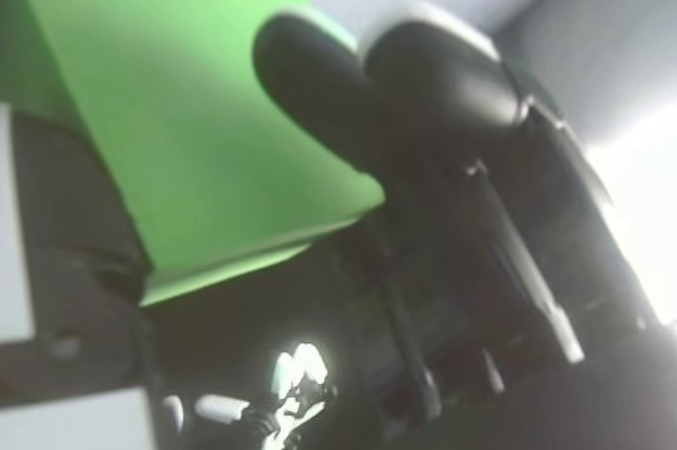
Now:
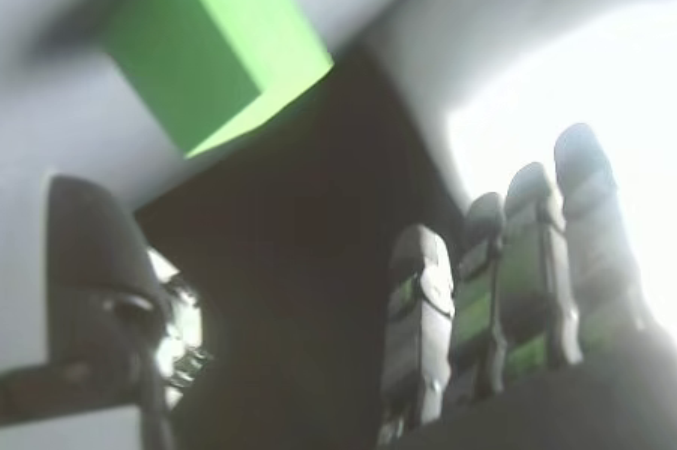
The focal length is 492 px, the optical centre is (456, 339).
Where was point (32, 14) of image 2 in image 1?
out of view
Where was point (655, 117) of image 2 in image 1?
out of view
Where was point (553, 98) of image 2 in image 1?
out of view
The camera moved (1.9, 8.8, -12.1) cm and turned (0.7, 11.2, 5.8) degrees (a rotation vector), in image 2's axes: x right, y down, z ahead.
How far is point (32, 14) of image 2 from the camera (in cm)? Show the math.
In image 1: out of view, so can't triangulate
Estimated depth ≈ 17.2 cm
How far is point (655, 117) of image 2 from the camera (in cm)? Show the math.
In image 1: out of view, so can't triangulate
Estimated depth ≈ 40.7 cm
